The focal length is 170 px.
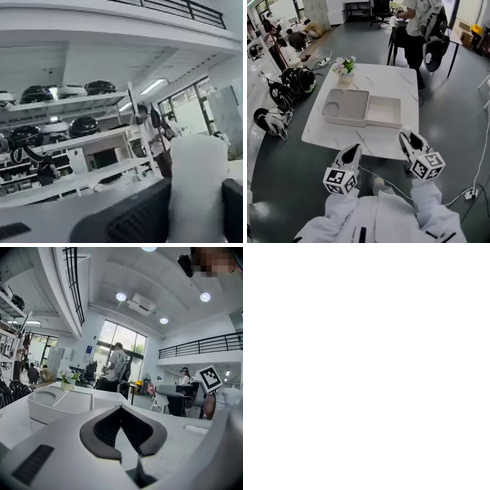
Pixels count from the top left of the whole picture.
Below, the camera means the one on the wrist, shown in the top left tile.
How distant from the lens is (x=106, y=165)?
8.891ft

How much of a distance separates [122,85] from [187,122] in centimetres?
251.3

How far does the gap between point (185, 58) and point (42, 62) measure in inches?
125.14

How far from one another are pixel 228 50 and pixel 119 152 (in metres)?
3.173

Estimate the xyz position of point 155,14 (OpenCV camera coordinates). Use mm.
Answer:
(392, -1620, 2325)

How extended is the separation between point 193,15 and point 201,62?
161.3cm

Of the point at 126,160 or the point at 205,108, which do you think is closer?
the point at 126,160

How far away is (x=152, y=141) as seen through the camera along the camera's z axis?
251.2cm

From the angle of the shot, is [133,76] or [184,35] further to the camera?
[133,76]

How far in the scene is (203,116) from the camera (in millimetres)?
4912

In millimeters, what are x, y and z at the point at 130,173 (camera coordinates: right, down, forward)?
(108, 824, 2852)

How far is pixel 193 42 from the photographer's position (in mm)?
2653

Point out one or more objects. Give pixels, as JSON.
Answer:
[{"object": "white cylinder", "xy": [195, 215]}]

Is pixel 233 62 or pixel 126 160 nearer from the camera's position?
pixel 126 160

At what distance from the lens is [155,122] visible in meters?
2.375

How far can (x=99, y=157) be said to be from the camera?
2.717 meters

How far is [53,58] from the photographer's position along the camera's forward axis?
9.909ft

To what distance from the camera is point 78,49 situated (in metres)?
2.831
